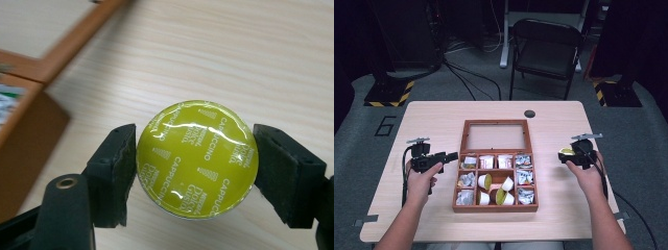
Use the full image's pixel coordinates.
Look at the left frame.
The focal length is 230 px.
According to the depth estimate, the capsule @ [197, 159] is 3.5 inches from the camera.
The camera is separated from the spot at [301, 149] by 2.9 inches.
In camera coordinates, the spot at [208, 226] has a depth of 6.1 inches.
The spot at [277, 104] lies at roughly 7.5 inches from the camera.
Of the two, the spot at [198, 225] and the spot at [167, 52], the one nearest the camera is the spot at [198, 225].
